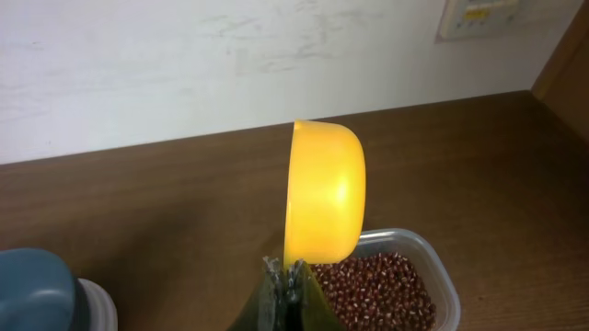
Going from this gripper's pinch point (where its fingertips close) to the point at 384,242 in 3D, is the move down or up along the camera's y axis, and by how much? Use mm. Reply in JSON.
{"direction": "down", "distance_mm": 51}

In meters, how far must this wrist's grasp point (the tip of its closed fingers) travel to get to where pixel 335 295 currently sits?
0.25

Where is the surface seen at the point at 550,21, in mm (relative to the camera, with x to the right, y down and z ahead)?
(434, -241, 497)

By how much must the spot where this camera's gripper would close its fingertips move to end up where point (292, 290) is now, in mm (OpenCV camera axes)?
(0, -3, -19)

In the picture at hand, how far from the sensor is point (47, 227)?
1.458 feet

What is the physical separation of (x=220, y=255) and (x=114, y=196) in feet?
0.71

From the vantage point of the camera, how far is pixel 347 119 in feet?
1.88

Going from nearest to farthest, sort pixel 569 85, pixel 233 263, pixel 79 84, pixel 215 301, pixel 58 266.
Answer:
pixel 58 266
pixel 215 301
pixel 233 263
pixel 79 84
pixel 569 85

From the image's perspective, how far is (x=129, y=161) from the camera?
0.53m

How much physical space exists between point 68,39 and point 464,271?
0.61m

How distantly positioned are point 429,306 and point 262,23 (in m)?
0.42

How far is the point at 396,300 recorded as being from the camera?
311 millimetres

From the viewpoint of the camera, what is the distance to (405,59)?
1.676 feet

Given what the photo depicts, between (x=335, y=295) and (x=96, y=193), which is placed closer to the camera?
(x=335, y=295)

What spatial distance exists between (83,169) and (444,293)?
579mm

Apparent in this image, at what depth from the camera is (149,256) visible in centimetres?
40.6

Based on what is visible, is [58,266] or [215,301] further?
[215,301]

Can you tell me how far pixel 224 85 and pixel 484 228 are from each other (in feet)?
1.46

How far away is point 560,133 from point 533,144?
6.3cm

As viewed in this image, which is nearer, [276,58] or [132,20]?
[132,20]

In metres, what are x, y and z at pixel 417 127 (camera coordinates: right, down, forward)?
(0.231, -0.069, 0.549)

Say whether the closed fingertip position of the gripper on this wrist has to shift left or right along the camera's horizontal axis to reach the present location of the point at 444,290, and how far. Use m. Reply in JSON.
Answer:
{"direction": "right", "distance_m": 0.148}

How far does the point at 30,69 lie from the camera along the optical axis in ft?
1.41

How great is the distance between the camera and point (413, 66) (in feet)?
1.72

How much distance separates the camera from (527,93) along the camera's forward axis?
59.8 cm

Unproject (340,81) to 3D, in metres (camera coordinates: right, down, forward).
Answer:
(0.084, -0.147, 0.524)

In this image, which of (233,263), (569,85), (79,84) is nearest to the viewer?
(233,263)
